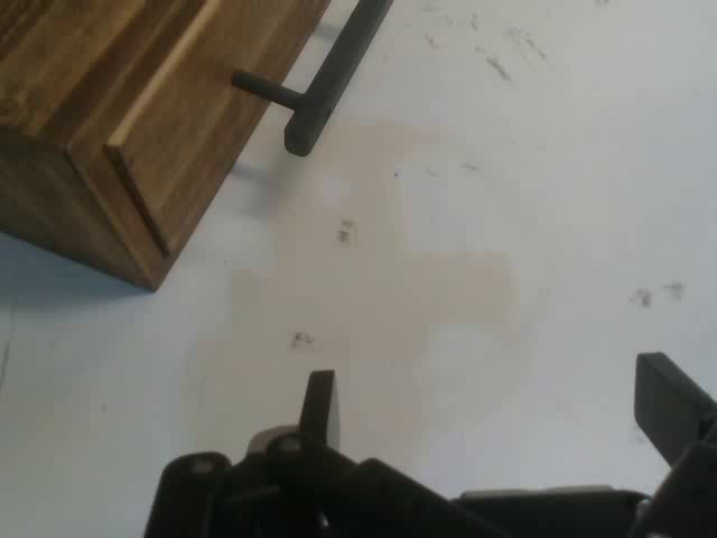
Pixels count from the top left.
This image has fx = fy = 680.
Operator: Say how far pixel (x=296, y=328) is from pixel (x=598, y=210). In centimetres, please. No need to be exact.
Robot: Roughly 20 cm.
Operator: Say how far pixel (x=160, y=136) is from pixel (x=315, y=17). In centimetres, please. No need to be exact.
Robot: Roughly 20 cm.
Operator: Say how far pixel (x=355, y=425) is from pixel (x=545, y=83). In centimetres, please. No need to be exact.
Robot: Roughly 26 cm.
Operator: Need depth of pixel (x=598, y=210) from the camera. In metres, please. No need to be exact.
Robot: The camera is 0.41 m from pixel (x=598, y=210).
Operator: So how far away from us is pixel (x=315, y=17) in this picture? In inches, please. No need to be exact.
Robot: That's 18 in.
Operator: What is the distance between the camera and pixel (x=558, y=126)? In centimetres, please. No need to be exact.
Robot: Approximately 44 cm.
